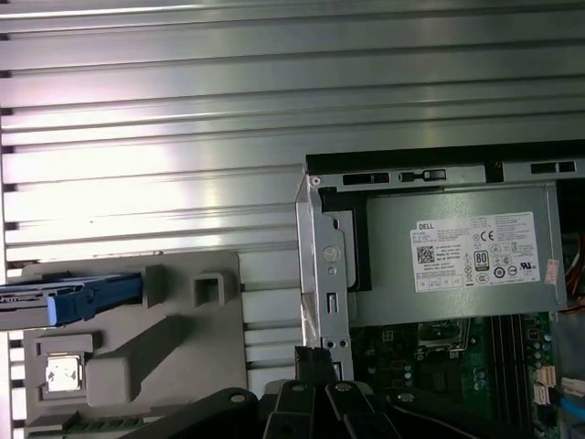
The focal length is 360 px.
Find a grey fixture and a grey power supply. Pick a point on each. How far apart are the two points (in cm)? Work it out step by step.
Grey fixture: at (137, 366), depth ~ 24.0 cm
Grey power supply: at (457, 251), depth ~ 21.8 cm
Offset across the image ~ 21.8 cm
Depth offset = 24.0 - 21.8 = 2.2 cm
Distance = sqrt(offset across the image**2 + depth offset**2) = sqrt(21.8**2 + 2.2**2) = 21.9 cm
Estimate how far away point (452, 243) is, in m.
0.218
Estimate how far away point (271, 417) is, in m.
0.088
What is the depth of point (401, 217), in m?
0.217
